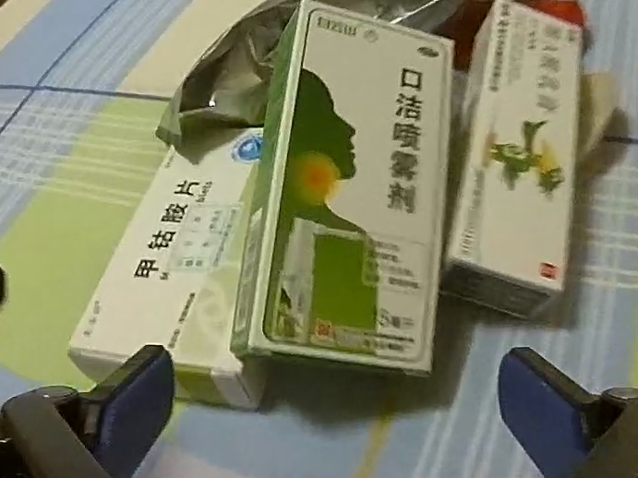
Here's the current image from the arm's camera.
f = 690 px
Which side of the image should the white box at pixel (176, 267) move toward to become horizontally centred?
right
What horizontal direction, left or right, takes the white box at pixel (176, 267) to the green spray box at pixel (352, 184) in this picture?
right
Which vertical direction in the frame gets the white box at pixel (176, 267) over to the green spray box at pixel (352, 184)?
up
